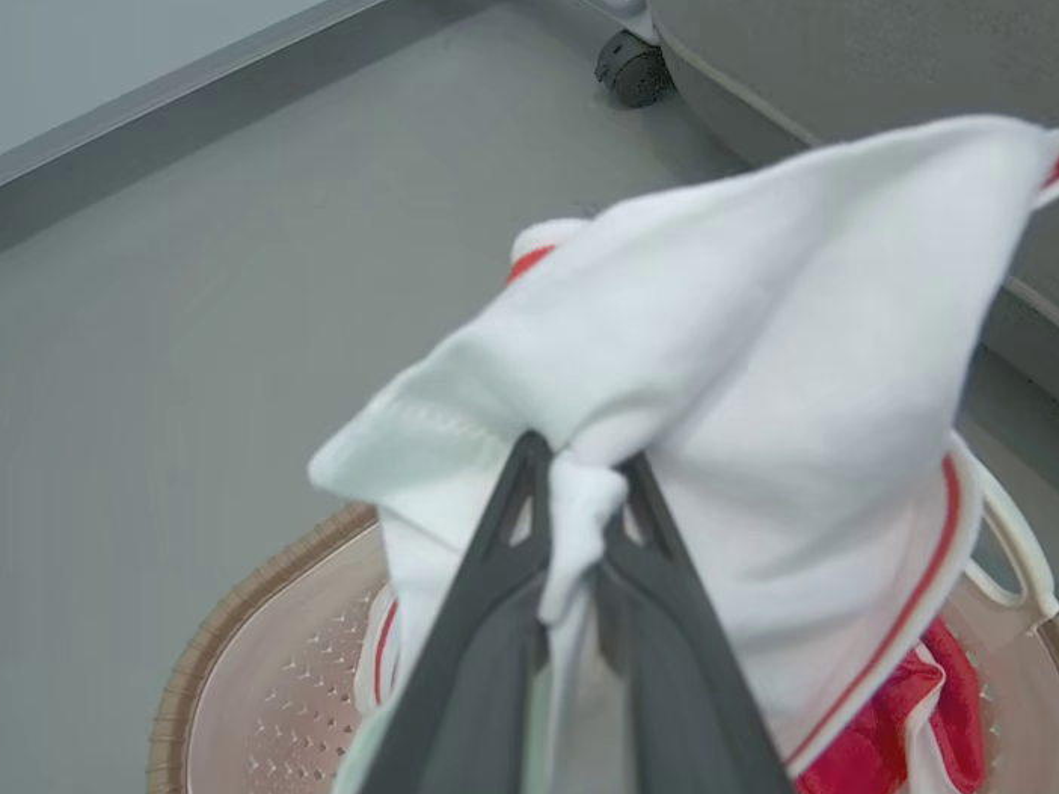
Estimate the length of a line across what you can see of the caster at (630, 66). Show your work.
Real size ≈ 6.5 cm
Opposite edges: (606, 43), (661, 97)
Apparent size = √((661 − 606)² + (97 − 43)²) = 77 px
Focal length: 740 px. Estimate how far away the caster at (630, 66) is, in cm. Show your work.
Depth = focal length × real size / apparent size = 740 × 6.5 / 77 = 62.5 cm
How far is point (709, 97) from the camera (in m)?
0.507
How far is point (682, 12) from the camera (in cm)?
47.8
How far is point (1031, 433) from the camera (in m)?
0.454
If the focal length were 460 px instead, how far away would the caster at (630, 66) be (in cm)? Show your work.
Depth = focal length × real size / apparent size = 460 × 6.5 / 77 = 38.8 cm
